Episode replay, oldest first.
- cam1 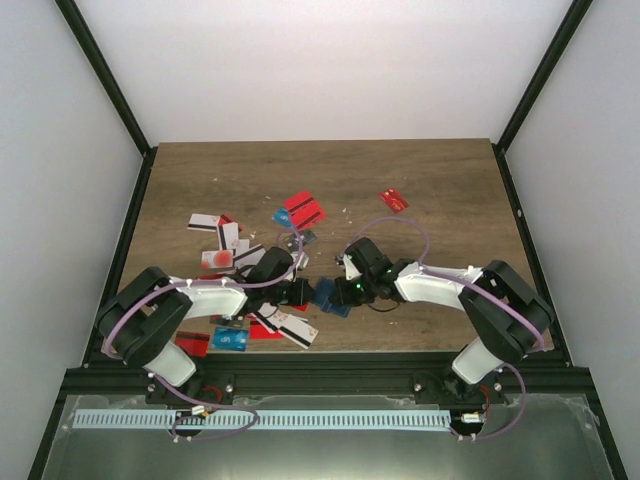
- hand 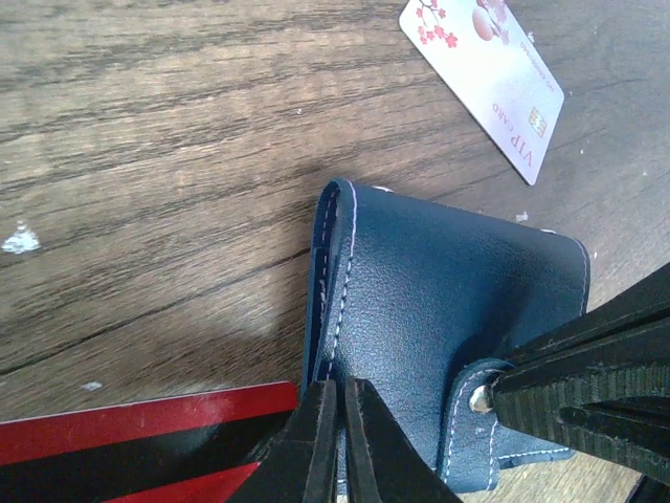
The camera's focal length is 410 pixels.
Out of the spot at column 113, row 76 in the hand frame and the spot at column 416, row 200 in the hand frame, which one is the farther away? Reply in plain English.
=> The spot at column 416, row 200 in the hand frame, by depth.
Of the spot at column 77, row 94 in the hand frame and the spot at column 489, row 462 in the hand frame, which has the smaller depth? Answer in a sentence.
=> The spot at column 77, row 94 in the hand frame is nearer.
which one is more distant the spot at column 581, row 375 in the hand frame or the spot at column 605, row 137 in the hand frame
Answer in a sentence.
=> I think the spot at column 605, row 137 in the hand frame.
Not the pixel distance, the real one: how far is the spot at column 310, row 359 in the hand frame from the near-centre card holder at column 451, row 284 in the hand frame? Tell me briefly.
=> Looks like 1.7 in.
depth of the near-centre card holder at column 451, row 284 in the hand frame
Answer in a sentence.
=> The camera is 4.4 in from the near-centre card holder at column 451, row 284 in the hand frame.
